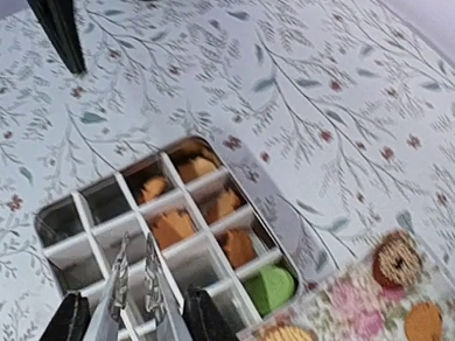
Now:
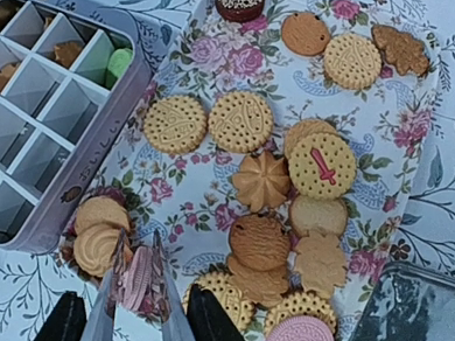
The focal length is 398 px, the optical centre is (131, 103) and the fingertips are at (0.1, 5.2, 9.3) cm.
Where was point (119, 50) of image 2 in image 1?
[281, 270]
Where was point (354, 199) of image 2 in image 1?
out of view
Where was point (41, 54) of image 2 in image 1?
[214, 235]
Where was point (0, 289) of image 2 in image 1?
out of view
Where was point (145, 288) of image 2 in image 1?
out of view
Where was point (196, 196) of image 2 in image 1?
out of view
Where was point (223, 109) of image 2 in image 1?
out of view
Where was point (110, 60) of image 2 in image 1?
[269, 273]
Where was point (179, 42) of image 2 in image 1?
[329, 283]
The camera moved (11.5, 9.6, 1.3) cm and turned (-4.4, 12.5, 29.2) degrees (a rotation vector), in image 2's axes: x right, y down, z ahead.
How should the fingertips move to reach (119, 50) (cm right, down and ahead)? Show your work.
Same point in image 1: (281, 270)
Lens distortion: too large to triangulate
Depth: about 31.5 cm
Right of the camera = (x - centre x) * depth / focal length = (119 - 131) * 31.5 / 398 = -0.9 cm
Down from the camera = (y - centre y) * depth / focal length = (50 - 103) * 31.5 / 398 = -4.2 cm
From the fingertips = (right, down, depth) - fingertips = (-0.9, -4.2, 31.5) - (0.1, 5.2, 9.3) = (-1.0, -9.4, 22.2) cm
If I closed now, would that point be between the fingertips? no
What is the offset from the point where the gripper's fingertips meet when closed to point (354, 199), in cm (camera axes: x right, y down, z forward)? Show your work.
Same point in image 1: out of view, so can't triangulate
Depth: about 24.3 cm
Right of the camera: about 15.5 cm
Down from the camera: about 6.7 cm
From the fingertips = (right, down, depth) - fingertips = (15.5, 6.7, 24.3) - (0.1, 5.2, 9.3) = (15.4, 1.5, 15.0) cm
If I closed now, would that point be between the fingertips? no
